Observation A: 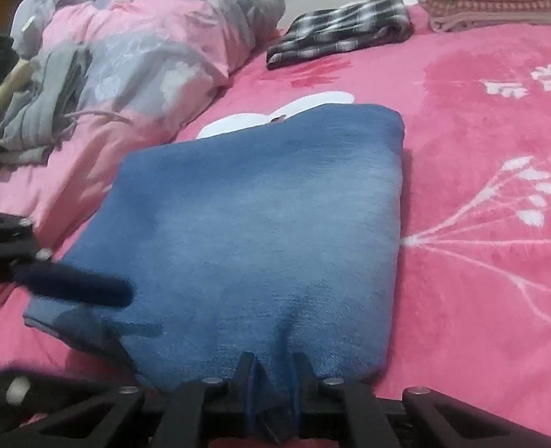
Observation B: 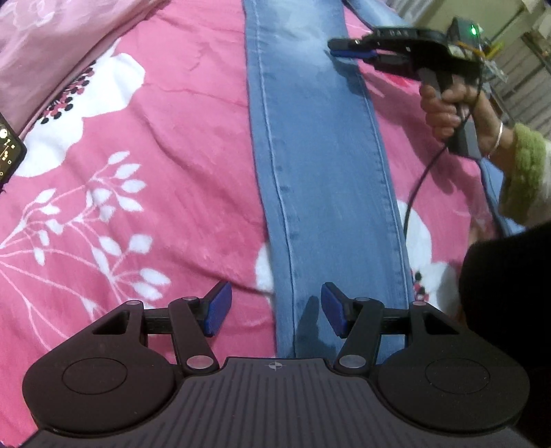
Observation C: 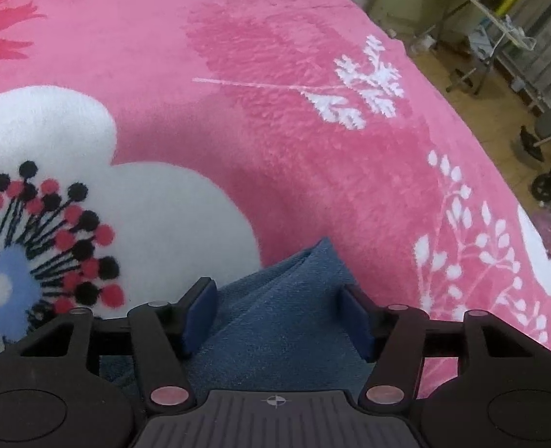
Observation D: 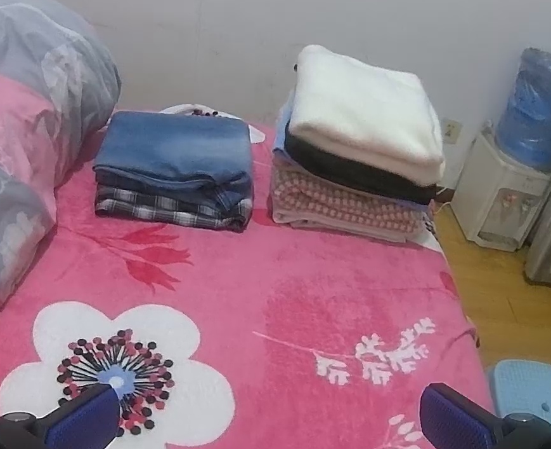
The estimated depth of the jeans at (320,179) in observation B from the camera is 17.9 centimetres.
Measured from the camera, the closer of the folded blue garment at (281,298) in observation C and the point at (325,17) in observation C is the folded blue garment at (281,298) in observation C.
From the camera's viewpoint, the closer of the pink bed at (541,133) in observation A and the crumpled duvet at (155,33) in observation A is the pink bed.
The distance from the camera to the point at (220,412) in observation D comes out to 44.8 centimetres.
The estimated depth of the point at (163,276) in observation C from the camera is 15.3 centimetres.
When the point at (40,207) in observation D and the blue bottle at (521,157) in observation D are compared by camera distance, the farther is the blue bottle at (521,157) in observation D.
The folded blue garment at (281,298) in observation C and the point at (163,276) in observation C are 5.3 centimetres apart.
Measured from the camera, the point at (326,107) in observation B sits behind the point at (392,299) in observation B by 4.1 centimetres.
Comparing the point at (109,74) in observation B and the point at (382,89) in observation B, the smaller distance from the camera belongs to the point at (109,74) in observation B.
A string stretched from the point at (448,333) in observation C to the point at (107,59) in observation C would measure 23.4 centimetres.
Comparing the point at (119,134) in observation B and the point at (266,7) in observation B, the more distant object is the point at (266,7) in observation B.
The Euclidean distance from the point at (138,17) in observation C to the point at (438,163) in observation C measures 26.5 centimetres.
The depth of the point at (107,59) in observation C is 20.0 centimetres.
